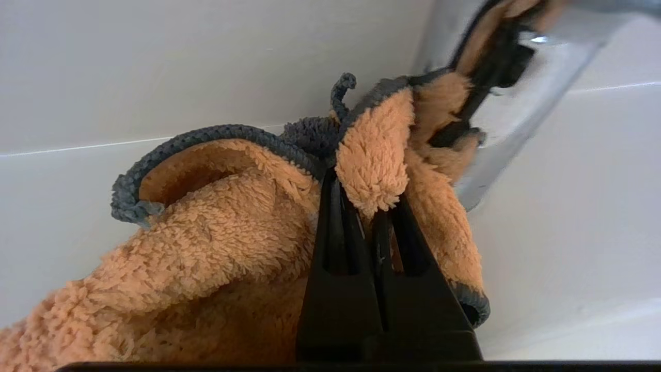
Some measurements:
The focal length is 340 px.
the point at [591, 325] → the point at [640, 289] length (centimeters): 4.1
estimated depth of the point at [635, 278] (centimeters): 21.8
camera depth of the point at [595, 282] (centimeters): 21.7
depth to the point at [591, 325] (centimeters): 21.9
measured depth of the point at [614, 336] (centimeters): 21.5
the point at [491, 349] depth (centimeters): 21.1
